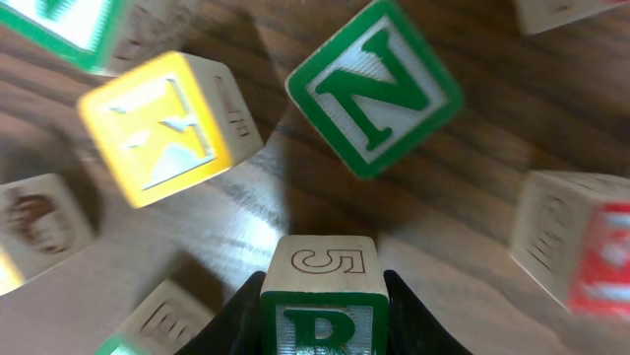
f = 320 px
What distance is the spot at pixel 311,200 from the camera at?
About 110 millimeters
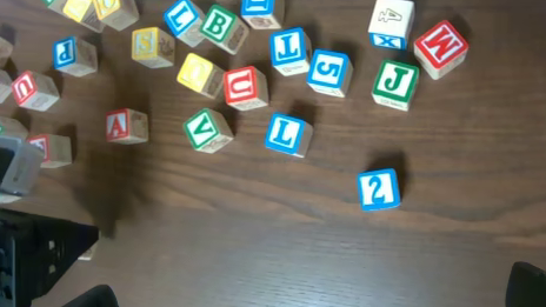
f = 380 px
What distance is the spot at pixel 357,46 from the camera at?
About 342 millimeters
